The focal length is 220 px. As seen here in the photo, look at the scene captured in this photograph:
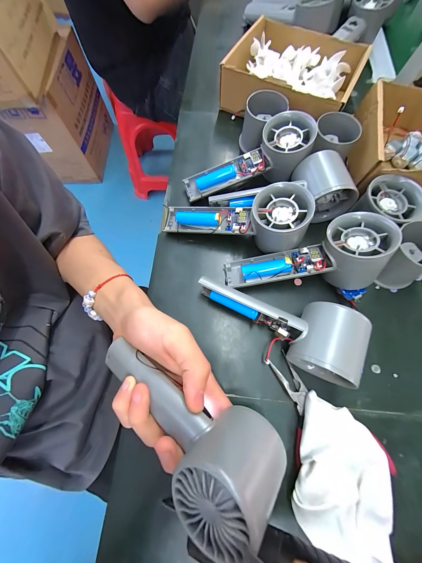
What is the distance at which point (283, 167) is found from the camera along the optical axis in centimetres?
25.7

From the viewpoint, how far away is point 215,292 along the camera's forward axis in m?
0.21

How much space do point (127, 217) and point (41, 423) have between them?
43.37 inches

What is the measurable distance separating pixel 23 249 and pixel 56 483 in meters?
0.33

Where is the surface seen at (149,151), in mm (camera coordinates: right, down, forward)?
(-354, -744, 1259)

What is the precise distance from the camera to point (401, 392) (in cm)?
21.0

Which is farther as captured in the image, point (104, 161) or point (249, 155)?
point (104, 161)

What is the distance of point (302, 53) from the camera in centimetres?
31.5

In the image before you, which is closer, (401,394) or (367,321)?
(367,321)

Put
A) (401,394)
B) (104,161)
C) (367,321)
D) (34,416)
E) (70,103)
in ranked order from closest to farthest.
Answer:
1. (367,321)
2. (401,394)
3. (34,416)
4. (70,103)
5. (104,161)

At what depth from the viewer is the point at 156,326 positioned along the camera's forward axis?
0.17 metres

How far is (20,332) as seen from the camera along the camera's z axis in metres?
0.28

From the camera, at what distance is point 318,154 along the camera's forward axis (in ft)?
0.79

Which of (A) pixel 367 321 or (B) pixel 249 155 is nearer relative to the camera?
(A) pixel 367 321

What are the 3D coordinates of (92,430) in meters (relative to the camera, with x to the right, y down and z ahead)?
(-0.175, 0.220, 0.325)

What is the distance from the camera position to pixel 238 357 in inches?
8.86

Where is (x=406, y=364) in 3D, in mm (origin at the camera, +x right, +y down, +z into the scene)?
(195, 82, 218)

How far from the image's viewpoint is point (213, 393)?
0.18 meters

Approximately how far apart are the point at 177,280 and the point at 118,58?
2.319 feet

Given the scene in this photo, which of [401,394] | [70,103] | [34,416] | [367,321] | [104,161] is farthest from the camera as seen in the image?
[104,161]

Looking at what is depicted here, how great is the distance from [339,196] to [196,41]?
33.65 inches

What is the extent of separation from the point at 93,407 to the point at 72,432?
0.03 metres

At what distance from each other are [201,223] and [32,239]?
18.8 cm
